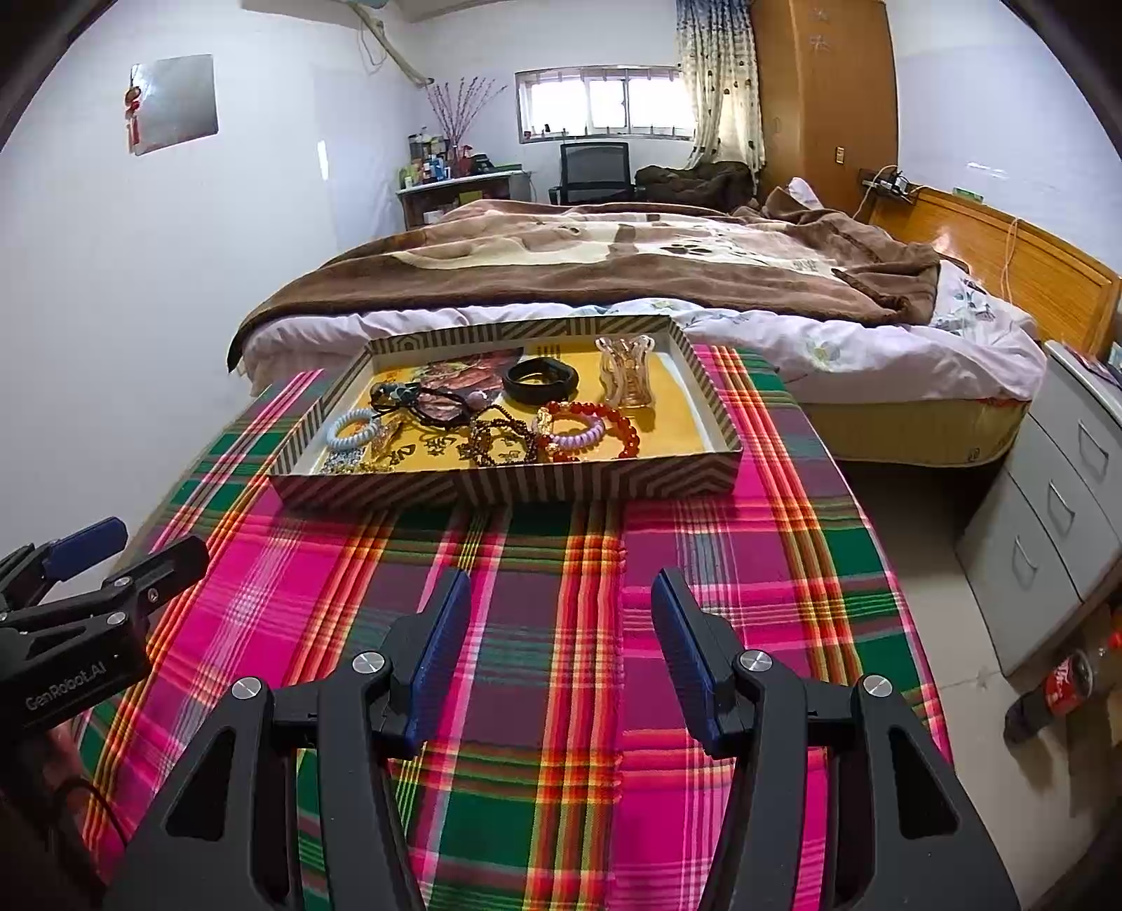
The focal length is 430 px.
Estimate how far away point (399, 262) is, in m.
0.870
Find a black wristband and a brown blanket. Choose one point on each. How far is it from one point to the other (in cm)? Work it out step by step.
Black wristband: pixel (559, 378), depth ≈ 36.7 cm
Brown blanket: pixel (796, 261), depth ≈ 99.5 cm
Gap in the image plane ≈ 86.0 cm
Depth gap = 99.5 − 36.7 = 62.8 cm
Straight-line distance = √(gap in the image plane² + depth gap²) = √(86.0² + 62.8²) = 106.5 cm
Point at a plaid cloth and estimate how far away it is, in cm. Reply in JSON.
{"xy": [562, 785], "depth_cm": 14.3}
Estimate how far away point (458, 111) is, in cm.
204.5
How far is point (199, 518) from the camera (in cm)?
27.8
